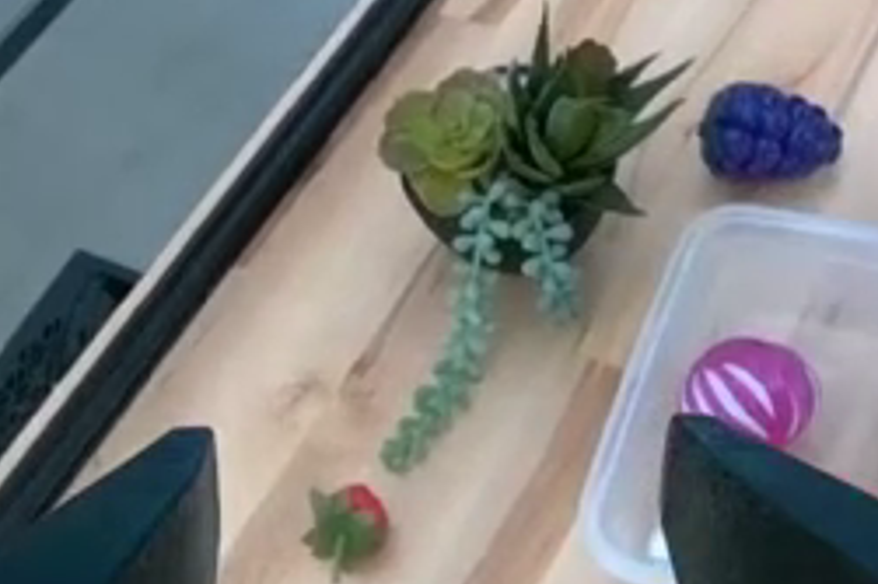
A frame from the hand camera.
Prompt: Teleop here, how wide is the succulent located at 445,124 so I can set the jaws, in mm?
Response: I'd say 58 mm.

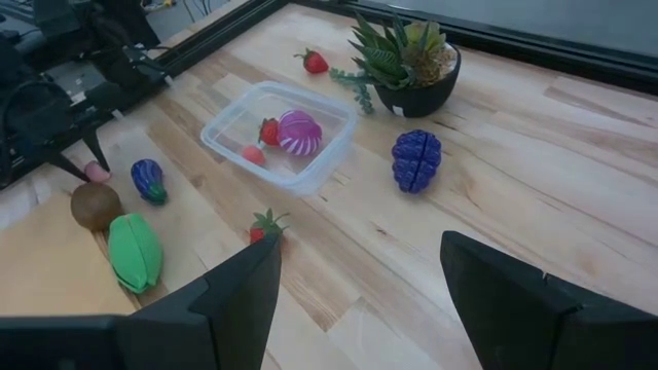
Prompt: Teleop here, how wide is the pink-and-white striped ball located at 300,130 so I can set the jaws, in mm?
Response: I'd say 49 mm.

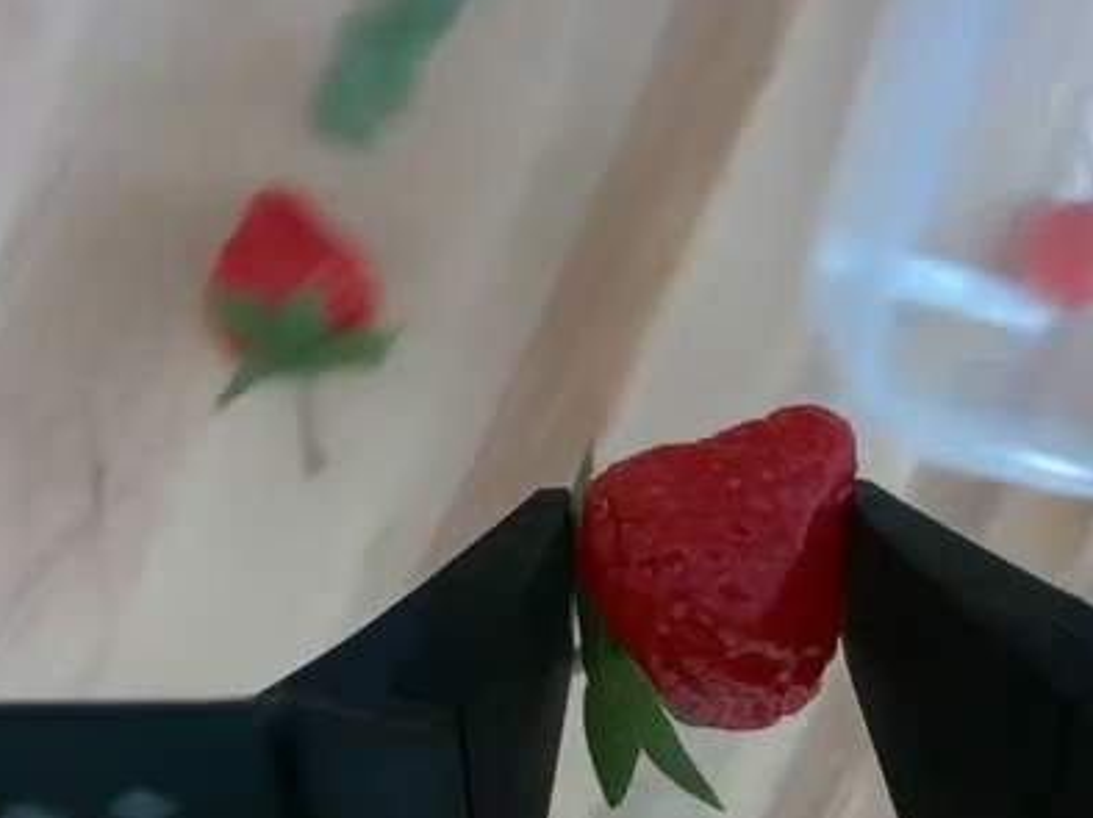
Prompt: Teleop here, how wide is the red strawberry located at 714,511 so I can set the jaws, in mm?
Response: I'd say 27 mm.

